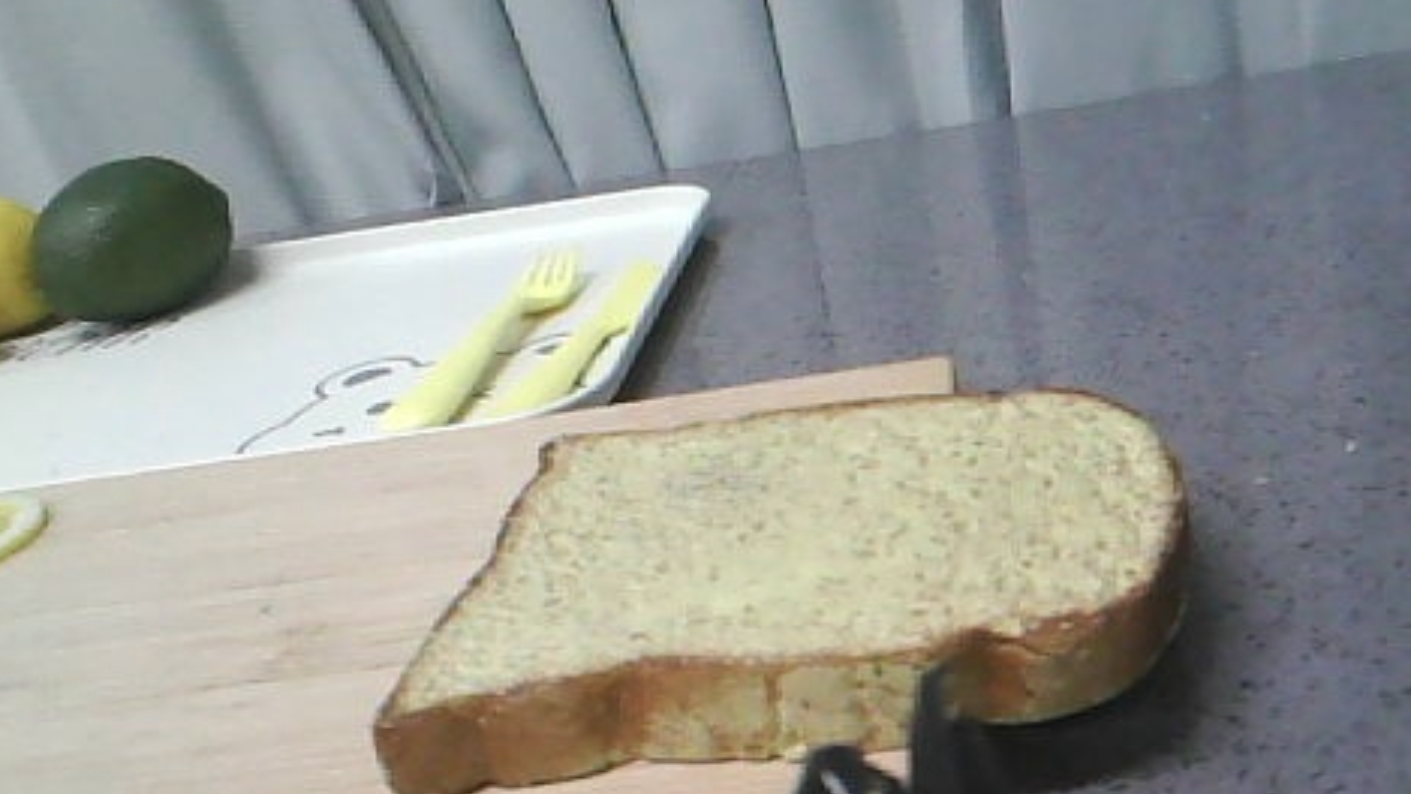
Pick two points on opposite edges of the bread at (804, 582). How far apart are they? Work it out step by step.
True size ~ 14.1 cm
Endpoints: (433, 627), (1183, 537)
Size in the image = sqrt((1183 - 433)**2 + (627 - 537)**2) = 755 px
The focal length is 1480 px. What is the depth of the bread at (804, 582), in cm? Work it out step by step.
Distance from the camera = focal length * true size / size in the image = 1480 * 14.1 / 755 = 27.6 cm
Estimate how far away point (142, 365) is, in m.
0.585
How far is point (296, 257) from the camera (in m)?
0.686
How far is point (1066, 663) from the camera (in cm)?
24.6
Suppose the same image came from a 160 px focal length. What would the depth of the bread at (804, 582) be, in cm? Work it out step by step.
Distance from the camera = focal length * true size / size in the image = 160 * 14.1 / 755 = 3.0 cm
